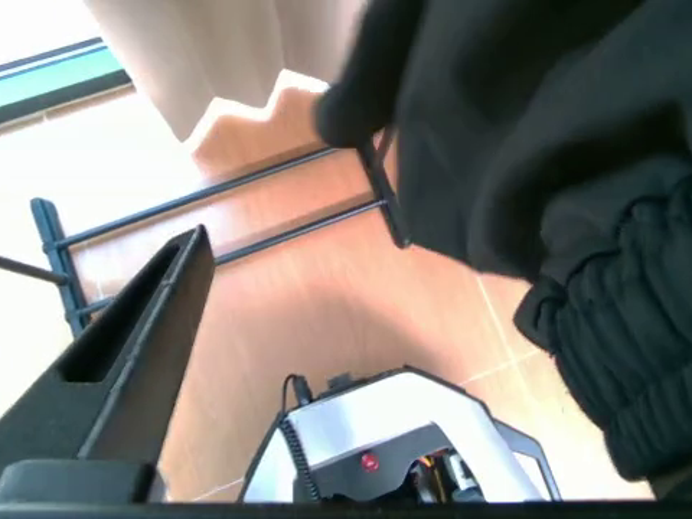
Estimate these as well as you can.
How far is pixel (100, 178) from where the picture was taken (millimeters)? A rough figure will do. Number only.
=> 1092
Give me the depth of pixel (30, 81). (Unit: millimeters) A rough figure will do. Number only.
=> 1079
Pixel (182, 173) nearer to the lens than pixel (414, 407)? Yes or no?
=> No
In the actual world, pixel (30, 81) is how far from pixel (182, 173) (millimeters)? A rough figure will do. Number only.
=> 402
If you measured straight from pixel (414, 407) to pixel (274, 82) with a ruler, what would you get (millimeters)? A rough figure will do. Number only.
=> 765
